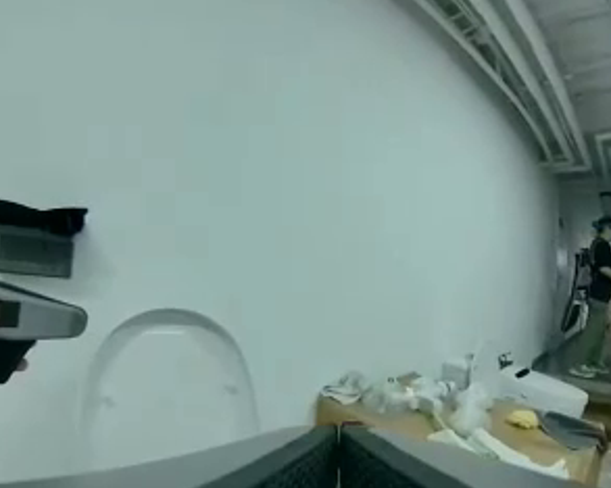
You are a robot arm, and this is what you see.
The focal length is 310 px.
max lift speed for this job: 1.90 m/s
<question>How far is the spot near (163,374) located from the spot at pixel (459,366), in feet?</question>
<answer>4.0 feet.</answer>
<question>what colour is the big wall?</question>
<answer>pale greenish white</answer>
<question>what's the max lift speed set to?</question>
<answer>the max lift speed is set to 1.90 m/s.</answer>
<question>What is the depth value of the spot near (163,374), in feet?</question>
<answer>1.9 feet.</answer>
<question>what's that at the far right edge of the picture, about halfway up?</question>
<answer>it's a person in a dark top, standing in the background.</answer>
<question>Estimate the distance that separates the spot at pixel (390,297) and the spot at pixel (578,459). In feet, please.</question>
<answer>2.9 feet.</answer>
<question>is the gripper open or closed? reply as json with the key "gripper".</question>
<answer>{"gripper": "closed"}</answer>
